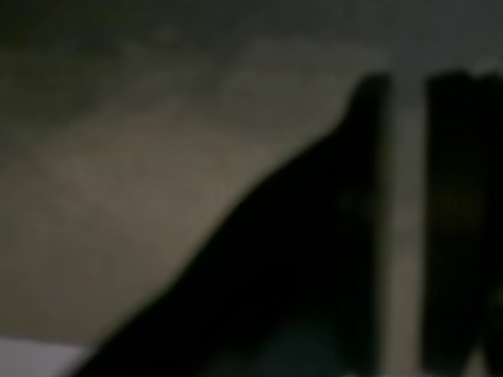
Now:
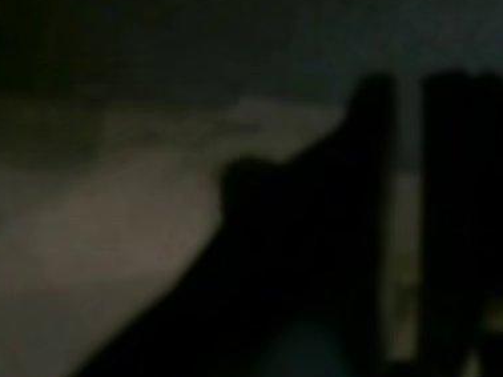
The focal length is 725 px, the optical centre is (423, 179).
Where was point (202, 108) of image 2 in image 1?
[196, 48]
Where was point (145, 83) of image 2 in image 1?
[136, 25]
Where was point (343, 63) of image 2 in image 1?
out of view
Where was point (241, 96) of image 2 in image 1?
[234, 33]
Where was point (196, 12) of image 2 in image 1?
out of view
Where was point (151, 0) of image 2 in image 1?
out of view
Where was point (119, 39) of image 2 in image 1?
out of view
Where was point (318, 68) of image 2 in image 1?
out of view
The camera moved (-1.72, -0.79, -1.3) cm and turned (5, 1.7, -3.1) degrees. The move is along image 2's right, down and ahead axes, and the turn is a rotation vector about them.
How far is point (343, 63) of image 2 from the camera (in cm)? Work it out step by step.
Same point in image 1: out of view, so can't triangulate
Depth ≈ 66.8 cm
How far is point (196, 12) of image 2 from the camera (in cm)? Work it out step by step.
Same point in image 1: out of view, so can't triangulate
Depth ≈ 64.7 cm
